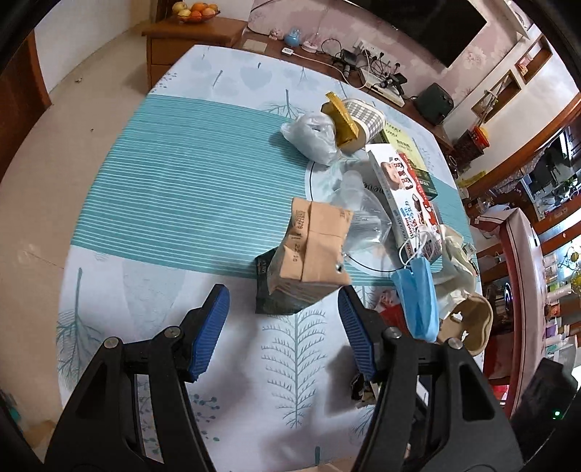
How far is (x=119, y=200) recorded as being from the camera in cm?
16.6

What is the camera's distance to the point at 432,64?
1.118 m

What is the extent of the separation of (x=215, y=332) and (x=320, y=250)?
0.207ft

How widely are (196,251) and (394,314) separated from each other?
0.661ft

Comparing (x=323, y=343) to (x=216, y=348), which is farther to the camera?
(x=323, y=343)

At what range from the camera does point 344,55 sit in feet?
3.444

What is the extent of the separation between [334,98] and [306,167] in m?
0.093

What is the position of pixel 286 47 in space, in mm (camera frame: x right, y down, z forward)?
(7, -1164, 1084)

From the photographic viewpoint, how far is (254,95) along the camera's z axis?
0.932 ft

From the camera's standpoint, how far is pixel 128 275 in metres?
0.147

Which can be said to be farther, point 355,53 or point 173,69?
point 355,53

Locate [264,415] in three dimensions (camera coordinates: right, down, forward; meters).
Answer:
(-0.018, 0.160, 0.137)

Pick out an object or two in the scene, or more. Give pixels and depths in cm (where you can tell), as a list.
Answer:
- blue mask (418, 298): 17.2 cm
- grey bag (316, 134): 22.6 cm
- counter (153, 174): 18.7 cm
- crushed carton (312, 251): 9.9 cm
- brown pulp tray (472, 323)
- snack box (403, 189): 24.9 cm

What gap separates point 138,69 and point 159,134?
173.7 cm

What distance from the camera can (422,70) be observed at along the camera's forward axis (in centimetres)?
119.9

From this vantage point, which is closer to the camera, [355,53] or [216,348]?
[216,348]

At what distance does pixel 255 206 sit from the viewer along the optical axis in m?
0.212

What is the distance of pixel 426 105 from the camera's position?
132.4cm
